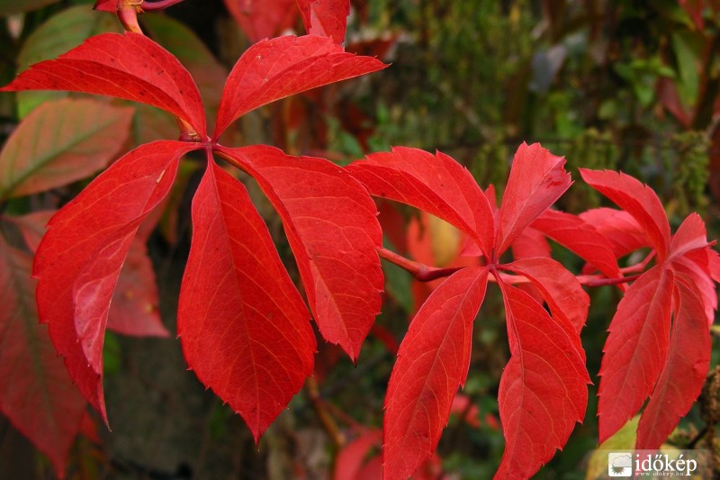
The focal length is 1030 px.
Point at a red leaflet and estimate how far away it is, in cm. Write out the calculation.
Pixel: (242, 307)
Opposite edges: (210, 161), (266, 426)
Span in pixels = sqrt((266 - 210)^2 + (426 - 161)^2) = 271 px
Real span ≈ 9.3 cm
Depth = focal length * real span / span in pixels = 1030 * 9.3 / 271 = 35.3 cm
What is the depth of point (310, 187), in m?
0.353
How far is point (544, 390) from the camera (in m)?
0.365
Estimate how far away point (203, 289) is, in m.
0.352
